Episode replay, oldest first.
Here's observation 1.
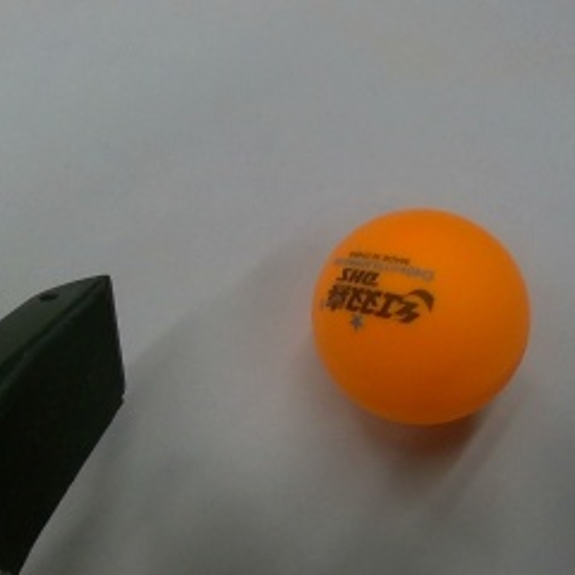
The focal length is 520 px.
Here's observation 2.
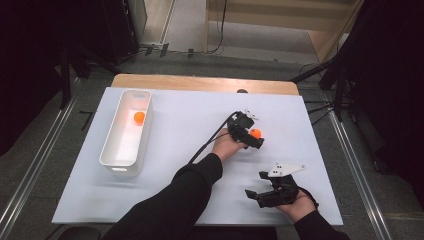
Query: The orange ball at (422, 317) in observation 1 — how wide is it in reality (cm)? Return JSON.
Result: {"value_cm": 3.7}
